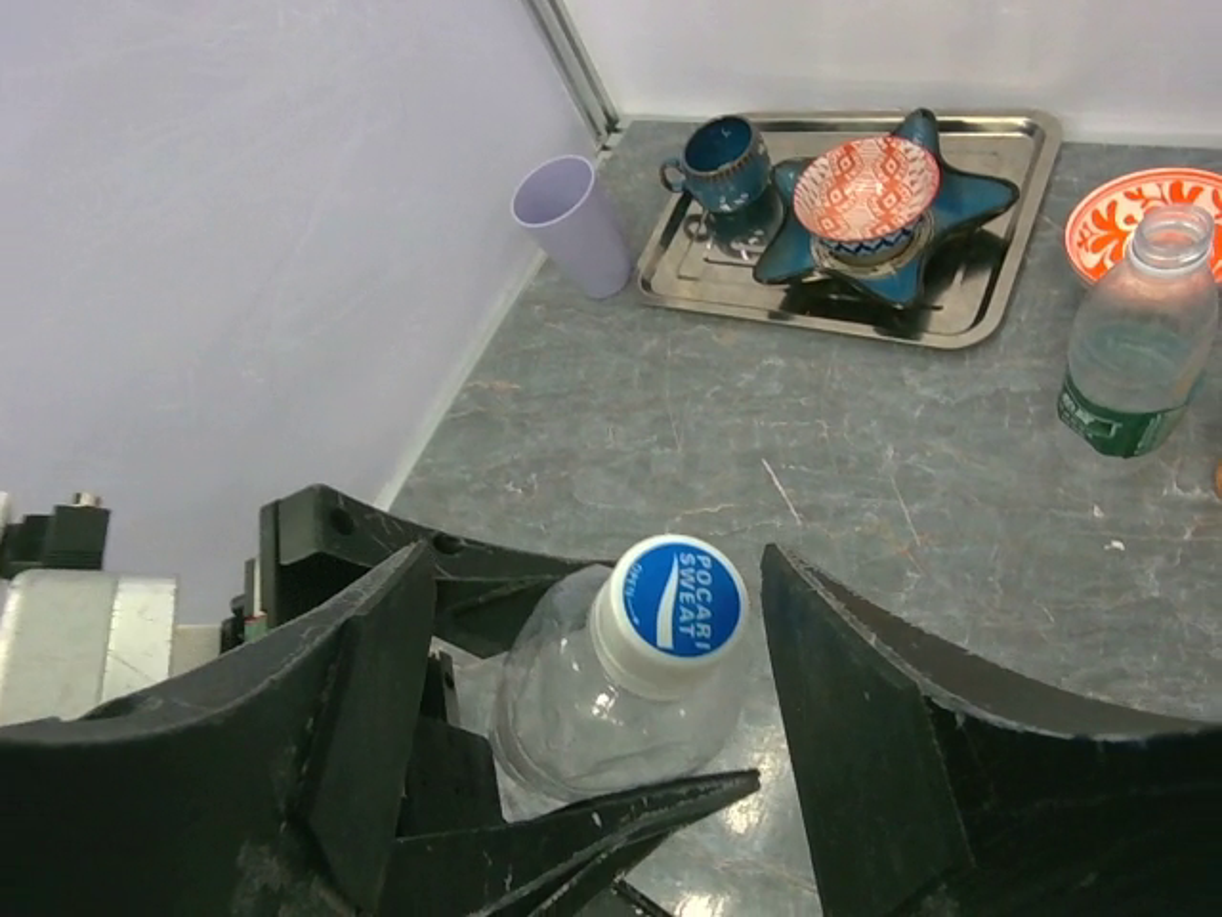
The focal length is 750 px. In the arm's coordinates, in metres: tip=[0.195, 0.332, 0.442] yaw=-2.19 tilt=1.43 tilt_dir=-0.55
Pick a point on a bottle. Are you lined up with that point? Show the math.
Bottle: at (625, 673)
Going straight down, the gripper lands at: (611, 575)
Gap right in the image ~ -0.005 m
Gap up in the image ~ -0.016 m
Image right, in the arm's axes = (cos(yaw), sin(yaw)) = (cos(-2.19), sin(-2.19)) = (-0.580, -0.814)
Image up, in the arm's axes = (-sin(yaw), cos(yaw)) = (0.814, -0.580)
Move = gap right * image right + gap up * image up = -0.005 * (-0.580, -0.814) + (-0.016) * (0.814, -0.580) = (-0.010, 0.013) m
Goal = tip + move = (0.195, 0.332) + (-0.010, 0.013) = (0.185, 0.345) m
Length of the move = sqrt((-0.010)**2 + 0.013**2) = 0.016 m
Lined up (within 0.02 m)? 0.016 < 0.02, so yes
